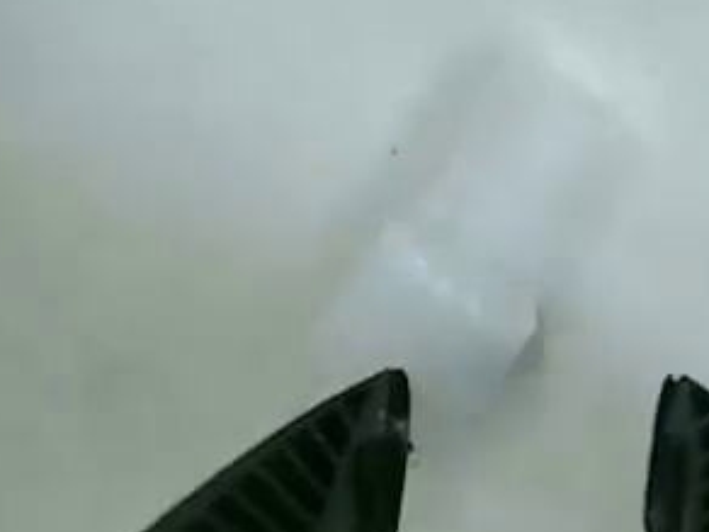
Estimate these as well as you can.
Input: Which one is more distant from the lens: the spot at pixel (91, 166) or the spot at pixel (341, 470)?
Output: The spot at pixel (91, 166).
Input: Let me know the depth of the spot at pixel (496, 287). In cm, please.
Output: 14.9 cm.
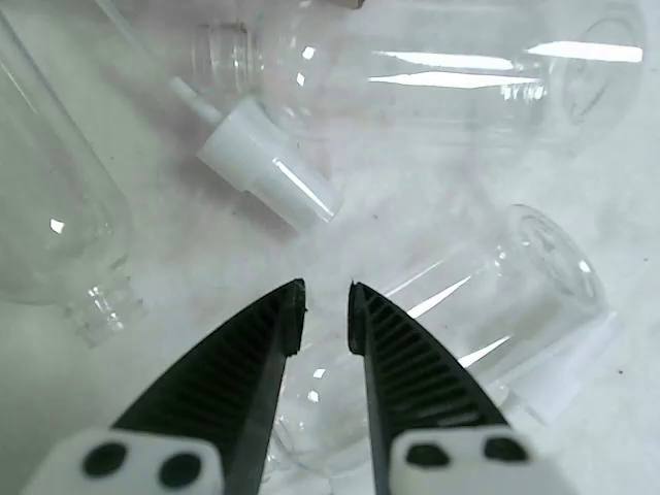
Input: Let me know the depth of the spot at pixel (427, 301). In cm, please.
Output: 16.4 cm.
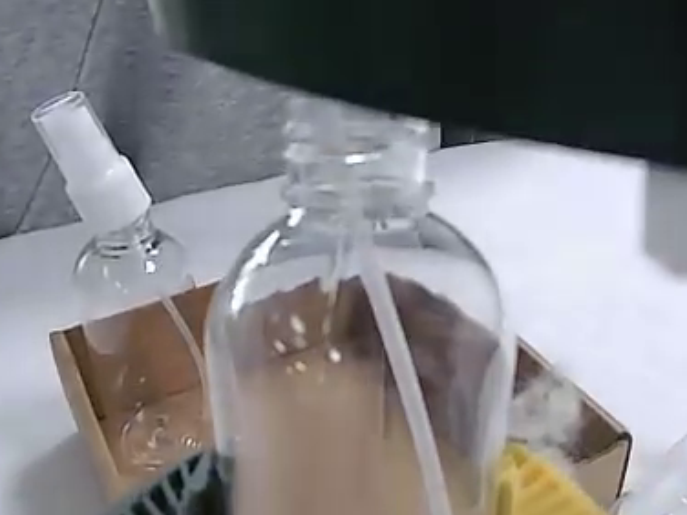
Input: Let me know the depth of the spot at pixel (560, 313). In cm, please.
Output: 41.2 cm.
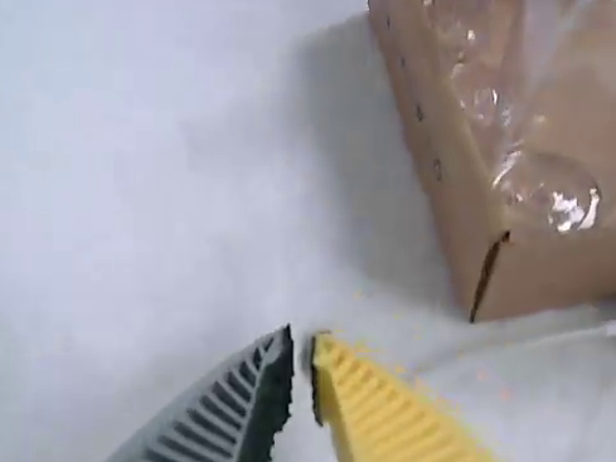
Input: Let me know the depth of the spot at pixel (476, 103). In cm, please.
Output: 20.6 cm.
